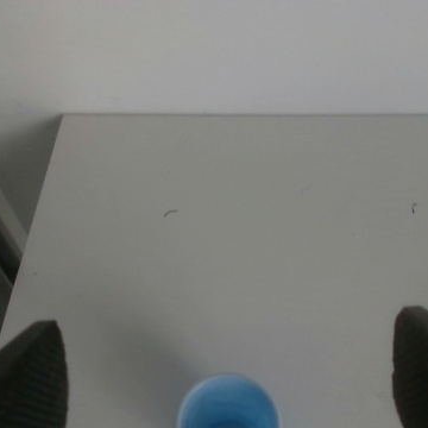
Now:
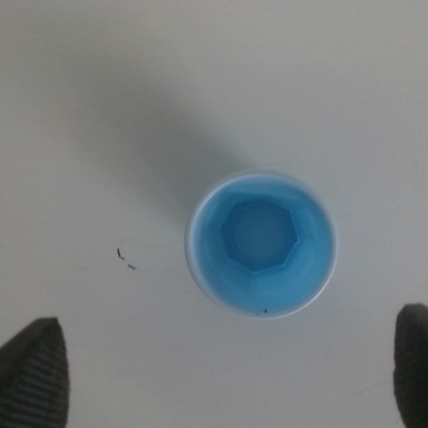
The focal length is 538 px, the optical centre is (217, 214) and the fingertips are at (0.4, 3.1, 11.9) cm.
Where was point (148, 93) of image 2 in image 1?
[148, 337]
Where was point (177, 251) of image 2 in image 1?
out of view
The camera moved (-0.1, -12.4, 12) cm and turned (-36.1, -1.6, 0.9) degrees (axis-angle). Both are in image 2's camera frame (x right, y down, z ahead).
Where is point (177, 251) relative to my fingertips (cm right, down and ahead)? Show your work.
In image 1: out of view, so can't triangulate
Depth by eye ≈ 33.5 cm
Right of the camera = (x − centre x) × depth / focal length = (177 − 217) × 33.5 / 538 = -2.5 cm
Down from the camera = (y − centre y) × depth / focal length = (251 − 214) × 33.5 / 538 = 2.3 cm
From the fingertips = (right, down, depth) − fingertips = (-2.5, 2.3, 33.5) − (0.4, 3.1, 11.9) = (-2.9, -0.8, 21.6) cm
Is that point where the fingertips would close? no
